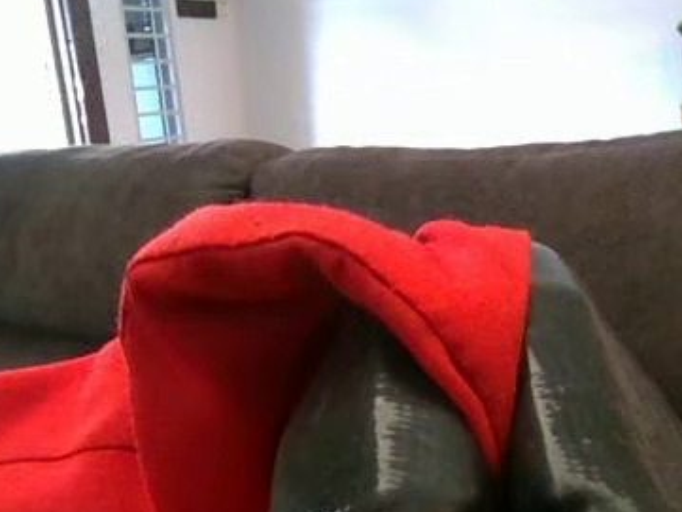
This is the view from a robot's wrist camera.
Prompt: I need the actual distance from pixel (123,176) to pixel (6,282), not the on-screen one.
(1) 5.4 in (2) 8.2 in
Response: (2)

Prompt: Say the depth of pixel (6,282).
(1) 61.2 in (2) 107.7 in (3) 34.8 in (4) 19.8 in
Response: (3)

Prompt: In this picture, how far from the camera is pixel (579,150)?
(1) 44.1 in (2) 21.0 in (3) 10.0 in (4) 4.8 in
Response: (2)

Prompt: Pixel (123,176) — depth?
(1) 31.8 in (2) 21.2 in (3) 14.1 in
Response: (1)

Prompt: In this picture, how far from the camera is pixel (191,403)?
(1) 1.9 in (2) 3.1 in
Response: (2)

